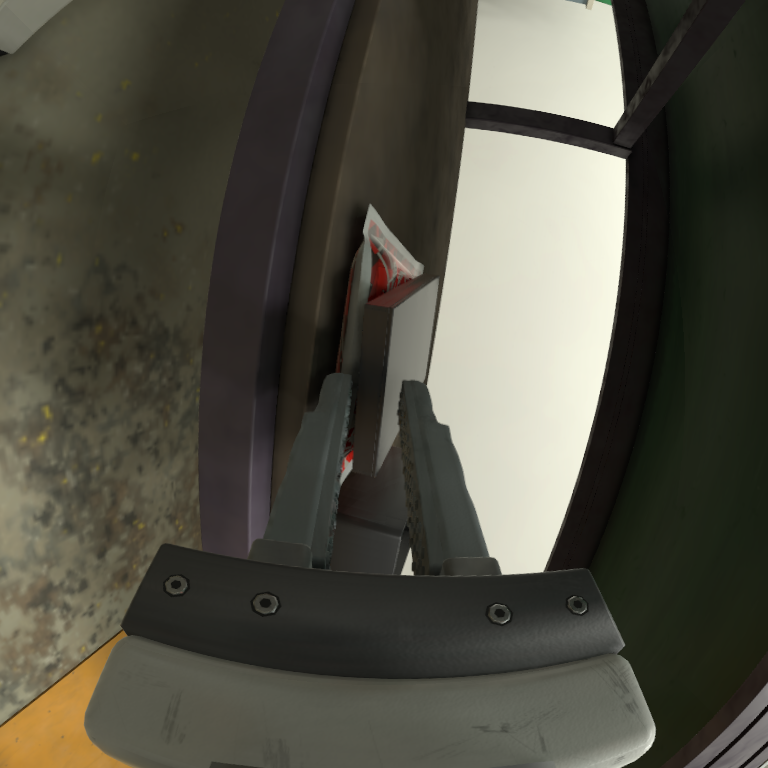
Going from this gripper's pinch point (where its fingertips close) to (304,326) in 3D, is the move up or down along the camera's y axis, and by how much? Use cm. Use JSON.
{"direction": "up", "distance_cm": 2.8}

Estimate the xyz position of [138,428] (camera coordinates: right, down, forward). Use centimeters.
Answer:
(-28.5, 5.2, 38.0)

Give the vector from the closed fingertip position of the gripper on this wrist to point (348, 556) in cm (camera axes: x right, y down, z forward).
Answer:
(-1.5, 8.7, 2.1)

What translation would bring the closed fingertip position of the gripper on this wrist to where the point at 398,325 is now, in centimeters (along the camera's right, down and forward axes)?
(1.0, -2.9, -0.7)

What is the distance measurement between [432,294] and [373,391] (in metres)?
0.112

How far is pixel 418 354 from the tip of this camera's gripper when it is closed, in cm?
7.7

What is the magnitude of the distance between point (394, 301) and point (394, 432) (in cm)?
7.7

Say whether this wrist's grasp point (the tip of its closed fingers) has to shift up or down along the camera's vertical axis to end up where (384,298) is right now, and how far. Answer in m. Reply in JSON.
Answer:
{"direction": "up", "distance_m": 0.042}

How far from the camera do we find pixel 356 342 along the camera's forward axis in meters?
0.171

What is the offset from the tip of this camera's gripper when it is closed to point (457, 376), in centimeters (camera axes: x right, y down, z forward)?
(30.1, -3.5, 136.5)

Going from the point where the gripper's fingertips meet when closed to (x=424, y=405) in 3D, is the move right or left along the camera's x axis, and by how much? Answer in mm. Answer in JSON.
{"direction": "right", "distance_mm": 19}

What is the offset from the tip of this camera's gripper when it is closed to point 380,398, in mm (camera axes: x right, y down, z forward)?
(2, 2, -6)

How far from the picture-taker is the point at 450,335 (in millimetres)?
1517

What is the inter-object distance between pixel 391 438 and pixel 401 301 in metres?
0.075

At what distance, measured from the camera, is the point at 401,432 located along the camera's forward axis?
0.478 feet

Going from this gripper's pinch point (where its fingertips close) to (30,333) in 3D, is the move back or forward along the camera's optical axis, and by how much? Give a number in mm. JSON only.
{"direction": "forward", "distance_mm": 57}

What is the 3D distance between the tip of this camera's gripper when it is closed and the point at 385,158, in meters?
0.135

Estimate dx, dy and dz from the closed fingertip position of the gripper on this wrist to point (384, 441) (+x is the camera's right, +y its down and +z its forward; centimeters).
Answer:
(0.4, 2.3, 1.5)

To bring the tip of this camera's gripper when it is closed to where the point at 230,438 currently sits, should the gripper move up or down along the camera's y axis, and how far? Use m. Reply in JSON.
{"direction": "down", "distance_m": 0.018}

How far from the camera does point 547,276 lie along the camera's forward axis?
139.2cm
